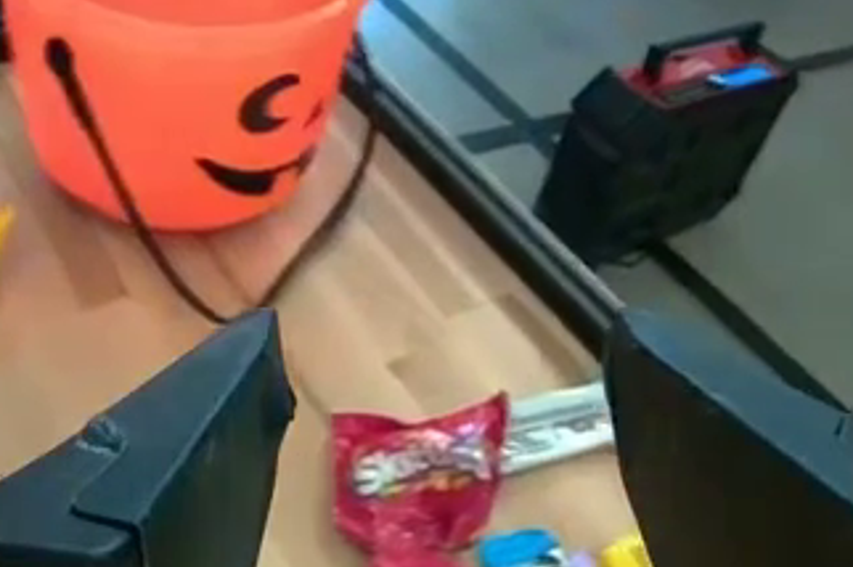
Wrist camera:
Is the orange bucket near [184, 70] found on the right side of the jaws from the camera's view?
No.
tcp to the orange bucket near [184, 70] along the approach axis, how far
23.9 cm.
